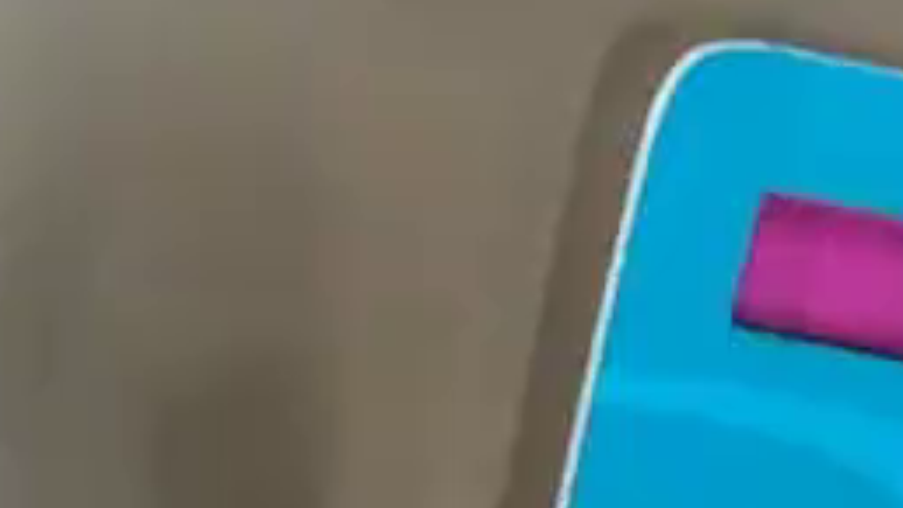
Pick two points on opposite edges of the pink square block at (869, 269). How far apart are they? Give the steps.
True size ~ 1.3 cm
Edges: (854, 349), (881, 215)
Size in pixels = sqrt((881 - 854)**2 + (349 - 215)**2) = 137 px
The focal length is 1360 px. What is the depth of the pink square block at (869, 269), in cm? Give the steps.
Distance from the camera = focal length * true size / size in pixels = 1360 * 1.3 / 137 = 12.9 cm
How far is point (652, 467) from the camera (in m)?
0.137
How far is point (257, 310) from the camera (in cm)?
14.2
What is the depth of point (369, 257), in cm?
14.0
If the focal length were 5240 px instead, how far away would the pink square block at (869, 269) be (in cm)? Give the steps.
Distance from the camera = focal length * true size / size in pixels = 5240 * 1.3 / 137 = 49.7 cm
